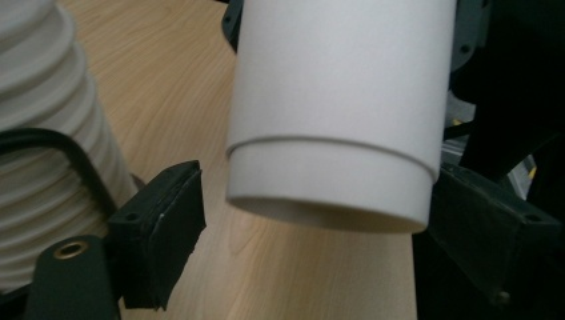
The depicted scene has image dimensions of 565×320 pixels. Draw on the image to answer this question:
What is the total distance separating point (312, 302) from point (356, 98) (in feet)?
0.518

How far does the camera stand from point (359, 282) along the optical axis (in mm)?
202

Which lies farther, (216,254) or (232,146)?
(216,254)

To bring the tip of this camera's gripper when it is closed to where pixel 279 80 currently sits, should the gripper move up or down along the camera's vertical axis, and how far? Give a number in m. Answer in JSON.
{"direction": "up", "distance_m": 0.030}

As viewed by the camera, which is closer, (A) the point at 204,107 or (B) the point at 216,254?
(B) the point at 216,254

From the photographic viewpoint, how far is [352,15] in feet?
0.253

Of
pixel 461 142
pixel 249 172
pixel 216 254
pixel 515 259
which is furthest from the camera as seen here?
pixel 461 142

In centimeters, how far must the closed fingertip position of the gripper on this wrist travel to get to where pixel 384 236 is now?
14.5

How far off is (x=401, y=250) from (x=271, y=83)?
193 millimetres

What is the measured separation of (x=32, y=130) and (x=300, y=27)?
90mm

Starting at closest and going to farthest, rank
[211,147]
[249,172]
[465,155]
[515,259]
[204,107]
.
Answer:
1. [515,259]
2. [249,172]
3. [211,147]
4. [204,107]
5. [465,155]

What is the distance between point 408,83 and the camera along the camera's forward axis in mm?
78

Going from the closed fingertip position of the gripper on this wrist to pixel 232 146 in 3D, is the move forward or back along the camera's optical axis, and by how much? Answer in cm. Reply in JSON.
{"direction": "back", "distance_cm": 2.4}

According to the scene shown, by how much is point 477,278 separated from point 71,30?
150 millimetres

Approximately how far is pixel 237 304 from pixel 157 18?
396 millimetres

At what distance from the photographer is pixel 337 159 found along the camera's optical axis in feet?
0.241

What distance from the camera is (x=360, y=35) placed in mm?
76

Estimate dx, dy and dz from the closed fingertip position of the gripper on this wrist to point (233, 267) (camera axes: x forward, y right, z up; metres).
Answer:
(0.083, -0.043, -0.065)

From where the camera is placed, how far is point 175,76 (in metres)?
0.324

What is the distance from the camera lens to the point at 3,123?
0.285ft

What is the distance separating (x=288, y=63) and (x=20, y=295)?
0.266 feet

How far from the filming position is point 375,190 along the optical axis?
0.074 metres

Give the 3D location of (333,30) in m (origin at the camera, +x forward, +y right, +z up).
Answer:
(0.077, 0.014, 0.035)

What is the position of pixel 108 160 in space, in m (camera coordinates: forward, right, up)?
(0.139, -0.084, 0.000)

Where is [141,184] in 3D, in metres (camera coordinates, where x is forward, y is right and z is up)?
(0.217, -0.106, -0.018)

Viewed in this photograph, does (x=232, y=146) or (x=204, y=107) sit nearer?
(x=232, y=146)

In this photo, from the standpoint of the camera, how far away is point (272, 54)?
0.083 metres
